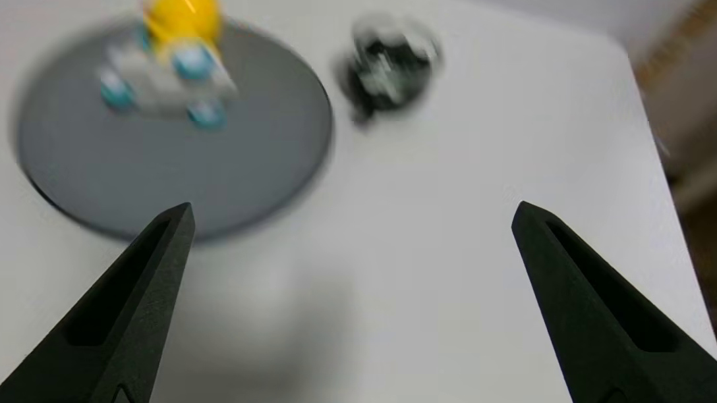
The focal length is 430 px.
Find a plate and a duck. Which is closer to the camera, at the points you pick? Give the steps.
Plate: pixel (153, 166), depth ~ 29.4 cm
Duck: pixel (186, 18), depth ~ 32.7 cm
Comparison: 29.4 < 32.7
Closer: plate
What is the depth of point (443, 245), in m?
0.315
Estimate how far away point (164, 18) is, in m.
0.324
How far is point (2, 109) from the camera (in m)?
0.305
